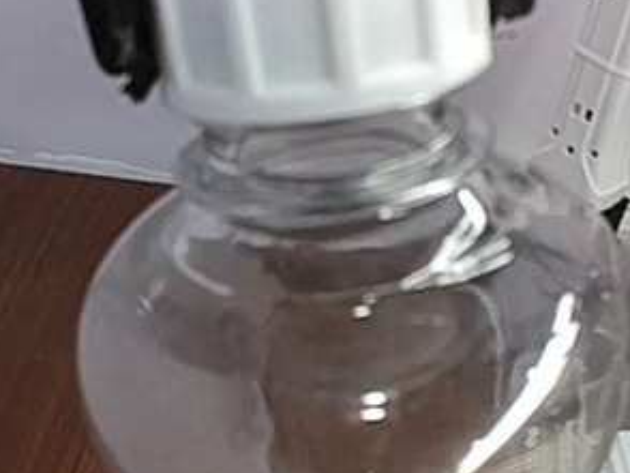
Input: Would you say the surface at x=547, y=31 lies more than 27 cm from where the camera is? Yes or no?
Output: Yes
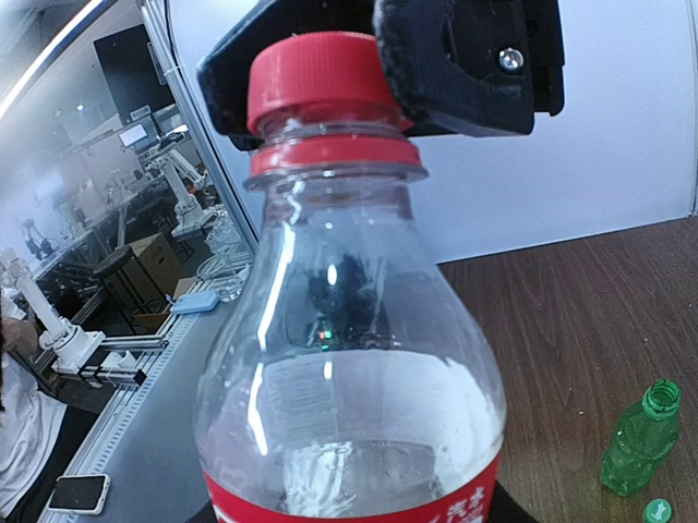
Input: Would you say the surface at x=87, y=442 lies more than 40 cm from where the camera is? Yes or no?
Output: Yes
